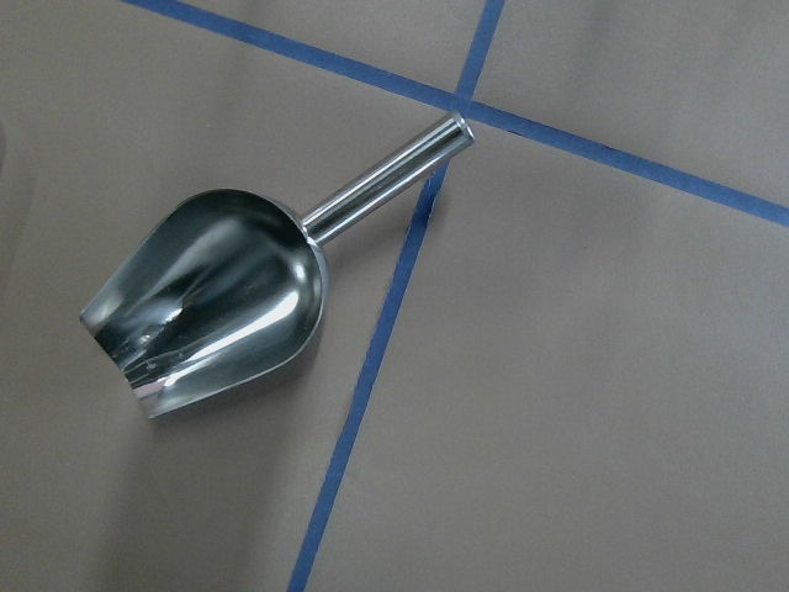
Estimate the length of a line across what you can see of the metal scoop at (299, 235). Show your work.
True span: about 22.6 cm
Opposite edges: (119, 364), (462, 120)
Span in pixels = sqrt((462 - 119)^2 + (364 - 120)^2) = 421 px
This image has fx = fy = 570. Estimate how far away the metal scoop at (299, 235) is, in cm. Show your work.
Distance from the camera = focal length * true span / span in pixels = 570 * 22.6 / 421 = 30.6 cm
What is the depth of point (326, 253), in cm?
33.0
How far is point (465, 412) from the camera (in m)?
0.335
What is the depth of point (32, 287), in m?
0.332
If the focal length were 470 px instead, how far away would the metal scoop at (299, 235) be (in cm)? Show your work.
Distance from the camera = focal length * true span / span in pixels = 470 * 22.6 / 421 = 25.2 cm
